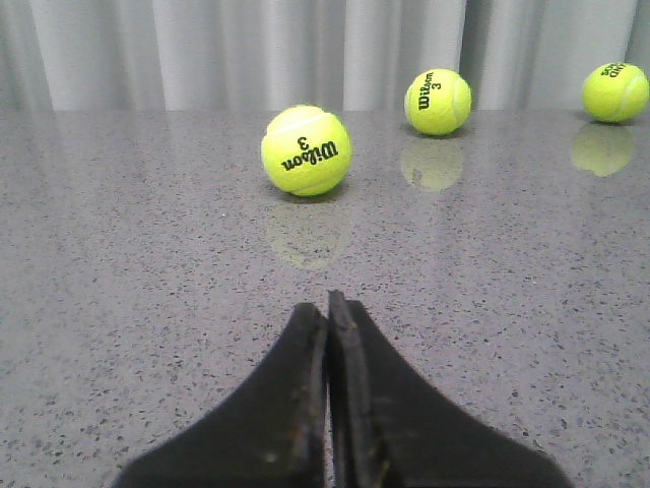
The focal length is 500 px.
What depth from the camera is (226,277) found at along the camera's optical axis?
28.2cm

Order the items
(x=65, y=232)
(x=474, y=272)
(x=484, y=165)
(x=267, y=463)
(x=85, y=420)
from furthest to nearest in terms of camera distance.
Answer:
(x=484, y=165) > (x=65, y=232) > (x=474, y=272) > (x=85, y=420) > (x=267, y=463)

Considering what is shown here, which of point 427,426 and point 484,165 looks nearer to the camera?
point 427,426

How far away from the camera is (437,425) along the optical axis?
2.52 inches

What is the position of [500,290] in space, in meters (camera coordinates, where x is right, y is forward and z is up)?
(0.094, 0.270, -0.036)

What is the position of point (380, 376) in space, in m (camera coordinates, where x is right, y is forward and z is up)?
(0.009, 0.079, -0.024)

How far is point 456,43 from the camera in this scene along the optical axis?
606mm

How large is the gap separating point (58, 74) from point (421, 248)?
0.516 m

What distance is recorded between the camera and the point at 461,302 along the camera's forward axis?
26.0 centimetres

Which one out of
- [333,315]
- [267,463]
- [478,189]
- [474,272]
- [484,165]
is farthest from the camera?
[484,165]

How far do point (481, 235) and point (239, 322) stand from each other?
6.74 inches

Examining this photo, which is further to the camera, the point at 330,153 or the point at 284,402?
the point at 330,153

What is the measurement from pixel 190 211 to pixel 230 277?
0.099m

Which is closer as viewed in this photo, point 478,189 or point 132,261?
point 132,261

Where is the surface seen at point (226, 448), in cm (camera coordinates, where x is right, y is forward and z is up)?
(-1.1, 5.8, -2.6)

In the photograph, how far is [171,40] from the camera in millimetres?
593

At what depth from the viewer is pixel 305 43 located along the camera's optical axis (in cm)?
60.7

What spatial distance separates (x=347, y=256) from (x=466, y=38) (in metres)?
0.435

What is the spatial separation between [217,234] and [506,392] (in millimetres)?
200

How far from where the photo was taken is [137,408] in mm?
197

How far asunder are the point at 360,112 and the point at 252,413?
596mm

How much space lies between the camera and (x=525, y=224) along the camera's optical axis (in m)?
0.342

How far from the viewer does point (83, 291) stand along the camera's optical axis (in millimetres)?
270
